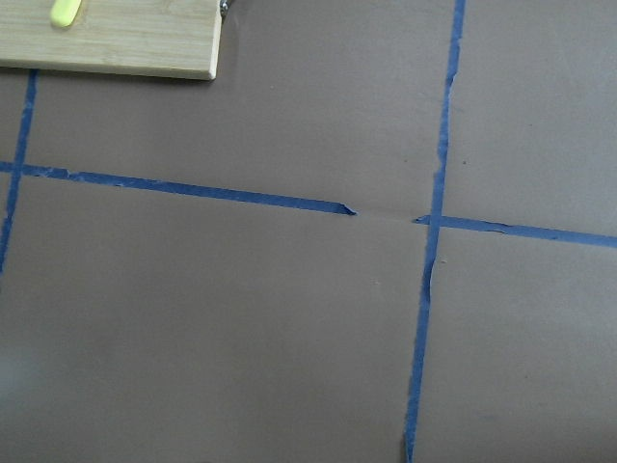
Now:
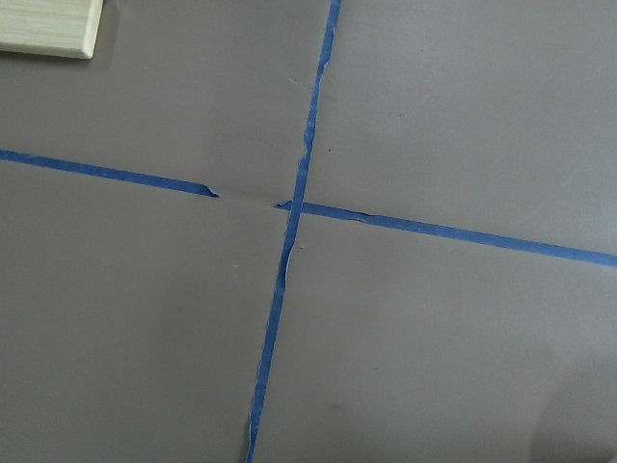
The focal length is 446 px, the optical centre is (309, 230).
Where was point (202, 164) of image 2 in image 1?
[337, 182]
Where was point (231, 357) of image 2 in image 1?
[382, 374]
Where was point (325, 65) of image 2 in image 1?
[453, 77]
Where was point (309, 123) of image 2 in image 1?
[442, 137]
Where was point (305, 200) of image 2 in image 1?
[443, 213]
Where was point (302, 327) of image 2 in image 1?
[450, 341]
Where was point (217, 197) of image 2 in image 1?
[354, 214]
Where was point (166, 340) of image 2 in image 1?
[314, 361]
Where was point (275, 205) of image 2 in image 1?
[413, 220]
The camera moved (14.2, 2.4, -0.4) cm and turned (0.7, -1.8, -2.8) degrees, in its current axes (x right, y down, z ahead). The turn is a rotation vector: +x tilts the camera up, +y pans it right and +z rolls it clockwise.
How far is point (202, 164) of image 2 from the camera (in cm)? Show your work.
Same point in image 1: (337, 182)
Lens distortion: small
With the camera's turn undone = (337, 182) rotated by (-0.7, 1.8, 2.8) degrees = (353, 189)
Disparity in x = 353 - 202 = 151 px
Pixels from centre = 353 - 309 = 44 px
Depth = (focal length · move right - pixels from centre · move ahead) / disparity = (446 · 14.2 - 44 · (-0.4)) / 151 = (6333.2 - (-17.6)) / 151 = 6350.8 / 151 = 42.1 cm
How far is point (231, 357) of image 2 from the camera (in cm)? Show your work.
Same point in image 1: (382, 374)
Lens distortion: small
With the camera's turn undone = (382, 374) rotated by (-0.7, 1.8, 2.8) degrees = (389, 385)
Disparity in x = 389 - 231 = 158 px
Pixels from centre = 389 - 309 = 80 px
Depth = (focal length · move right - pixels from centre · move ahead) / disparity = (446 · 14.2 - 80 · (-0.4)) / 158 = (6333.2 - (-32)) / 158 = 6365.2 / 158 = 40.3 cm
